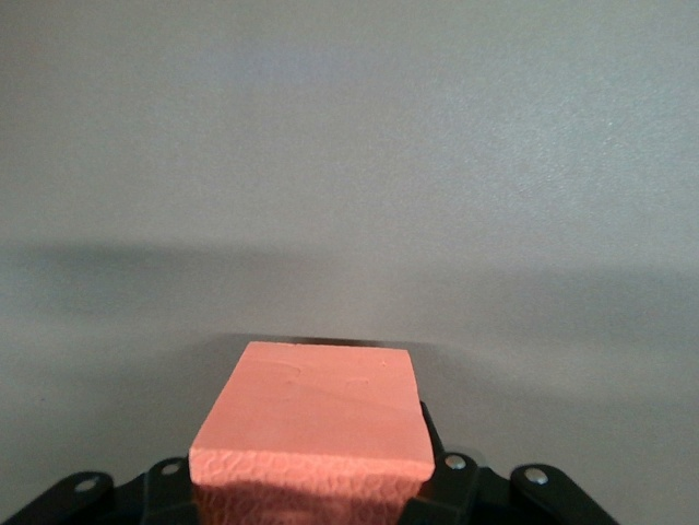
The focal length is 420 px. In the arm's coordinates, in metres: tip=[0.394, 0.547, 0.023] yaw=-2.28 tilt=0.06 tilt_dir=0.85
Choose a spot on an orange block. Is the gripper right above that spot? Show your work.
Orange block: at (311, 436)
Spot straight below the gripper: (330, 393)
Offset right in the picture ≈ 0.004 m
Offset up in the picture ≈ 0.023 m (as if seen from straight overhead; perspective puts the point's pixel below the landing spot)
Picture right, in the arm's axes = (cos(yaw), sin(yaw)) = (cos(-2.28), sin(-2.28)) = (-0.651, -0.759)
Picture up, in the arm's axes = (-sin(yaw), cos(yaw)) = (0.759, -0.651)
Move = offset right · picture right + offset up · picture up = 0.004 · (-0.651, -0.759) + 0.023 · (0.759, -0.651) = (0.015, -0.018) m
New position = tip + move = (0.394, 0.547) + (0.015, -0.018) = (0.409, 0.529) m
Distance to move = √(0.015² + (-0.018)²) = 0.023 m
Lined up (within 0.02 m)? 0.023 ≥ 0.02, so no
